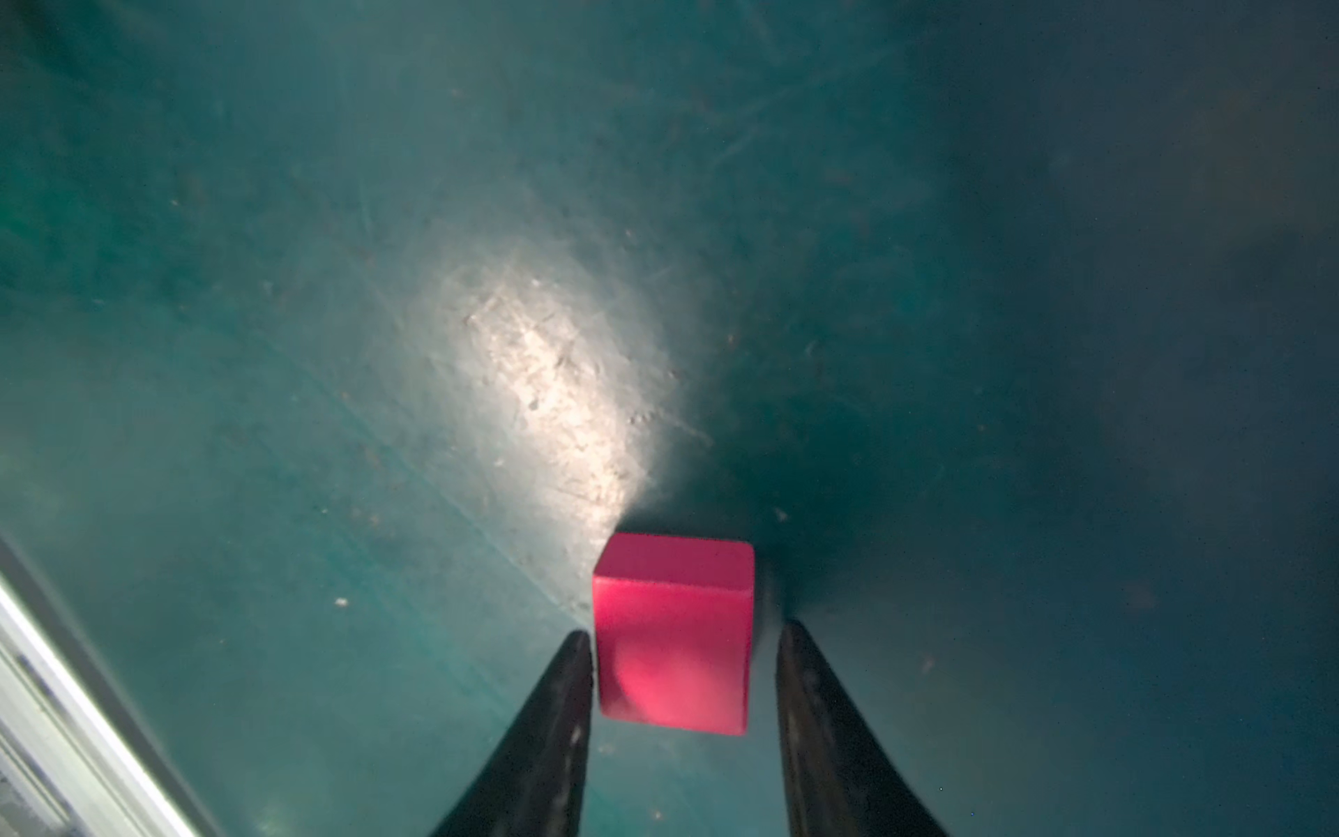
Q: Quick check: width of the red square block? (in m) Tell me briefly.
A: Close to 0.029 m.
